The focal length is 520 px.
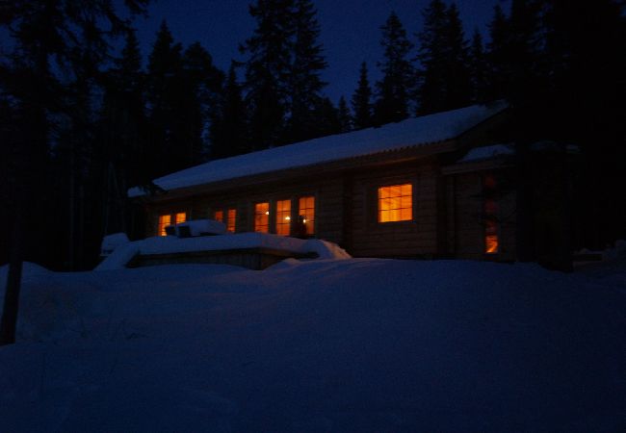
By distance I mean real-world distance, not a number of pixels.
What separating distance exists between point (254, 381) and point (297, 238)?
9.78 meters

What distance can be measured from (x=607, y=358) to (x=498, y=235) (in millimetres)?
7931

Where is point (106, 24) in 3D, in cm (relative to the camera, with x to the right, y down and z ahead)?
(-335, -312, 846)

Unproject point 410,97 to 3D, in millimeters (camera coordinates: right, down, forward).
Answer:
(7619, -9270, 40656)

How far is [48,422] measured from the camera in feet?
12.6

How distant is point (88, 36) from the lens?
8211mm

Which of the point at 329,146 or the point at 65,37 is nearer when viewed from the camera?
the point at 65,37

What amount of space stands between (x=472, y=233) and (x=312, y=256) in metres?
4.00

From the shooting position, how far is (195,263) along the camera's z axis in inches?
517

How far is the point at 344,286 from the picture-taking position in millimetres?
7648

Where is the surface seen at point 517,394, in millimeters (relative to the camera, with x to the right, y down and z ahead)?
(1612, 1400, 4109)

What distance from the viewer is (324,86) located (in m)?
37.6

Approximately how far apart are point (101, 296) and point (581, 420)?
7.41 metres

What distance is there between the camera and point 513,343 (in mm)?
5156

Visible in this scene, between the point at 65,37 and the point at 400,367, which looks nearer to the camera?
the point at 400,367

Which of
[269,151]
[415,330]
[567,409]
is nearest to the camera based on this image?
[567,409]

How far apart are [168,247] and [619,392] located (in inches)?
447

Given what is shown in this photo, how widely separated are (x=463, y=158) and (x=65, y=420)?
11310 millimetres

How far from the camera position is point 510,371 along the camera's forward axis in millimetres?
4523

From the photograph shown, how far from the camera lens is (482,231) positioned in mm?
12758

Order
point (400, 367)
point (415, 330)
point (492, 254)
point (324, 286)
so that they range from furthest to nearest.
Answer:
point (492, 254) > point (324, 286) > point (415, 330) > point (400, 367)

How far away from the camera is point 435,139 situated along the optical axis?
1262cm

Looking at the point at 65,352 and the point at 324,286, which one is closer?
the point at 65,352
